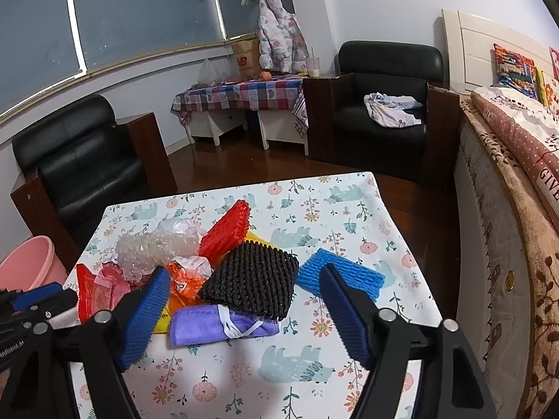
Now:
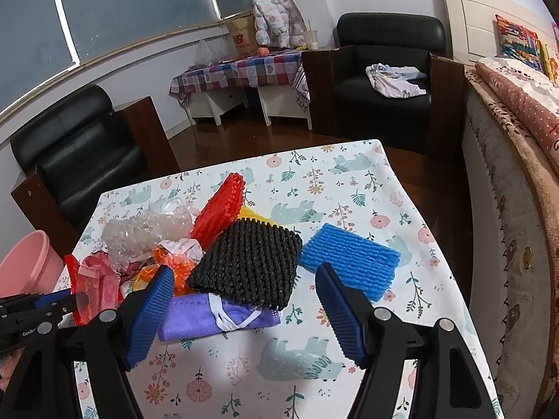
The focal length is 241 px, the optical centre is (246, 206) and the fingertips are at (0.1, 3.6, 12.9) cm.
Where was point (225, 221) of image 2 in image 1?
[233, 243]
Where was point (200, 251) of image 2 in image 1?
[209, 267]
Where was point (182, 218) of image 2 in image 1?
[192, 237]
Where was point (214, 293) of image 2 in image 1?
[223, 304]
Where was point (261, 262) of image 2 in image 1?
[264, 279]
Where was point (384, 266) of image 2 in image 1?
[370, 286]
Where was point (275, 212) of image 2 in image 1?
[275, 236]
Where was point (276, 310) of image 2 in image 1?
[276, 321]
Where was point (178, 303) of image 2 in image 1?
[190, 312]
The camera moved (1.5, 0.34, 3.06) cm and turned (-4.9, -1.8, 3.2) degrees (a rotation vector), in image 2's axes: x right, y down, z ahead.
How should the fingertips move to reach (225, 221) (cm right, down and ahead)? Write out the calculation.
In image 1: (233, 243)
Lens distortion: small
With the camera's turn undone = (233, 243) rotated by (4.9, 1.8, -3.2) degrees = (242, 223)
Shift in x = 242 - 225 = 17 px
Pixels from centre = 242 - 246 = -4 px
Depth = (focal length * move right - pixels from centre * move ahead) / shift = (241 * 1.5 - (-4) * 3.06) / 17 = (361.5 - (-12.24)) / 17 = 373.74 / 17 = 22.0 cm
Right of the camera = (x - centre x) * depth / focal length = (225 - 246) * 22.0 / 241 = -1.9 cm
Down from the camera = (y - centre y) * depth / focal length = (221 - 206) * 22.0 / 241 = 1.4 cm
Offset = (right, down, depth) - fingertips = (-1.9, 1.4, 22.0) - (0.1, 3.6, 12.9) = (-2.0, -2.2, 9.1) cm
Would the fingertips close on that exact spot? no
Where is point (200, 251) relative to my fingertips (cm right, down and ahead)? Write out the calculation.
In image 1: (209, 267)
Lens distortion: small
With the camera's turn undone = (209, 267) rotated by (4.9, 1.8, -3.2) degrees = (220, 247)
Shift in x = 220 - 200 = 20 px
Pixels from centre = 220 - 246 = -26 px
Depth = (focal length * move right - pixels from centre * move ahead) / shift = (241 * 1.5 - (-26) * 3.06) / 20 = (361.5 - (-79.56)) / 20 = 441.06 / 20 = 22.1 cm
Right of the camera: about -4.3 cm
Down from the camera: about 4.3 cm
Offset = (right, down, depth) - fingertips = (-4.3, 4.3, 22.1) - (0.1, 3.6, 12.9) = (-4.4, 0.7, 9.2) cm
Would the fingertips close on that exact spot? no
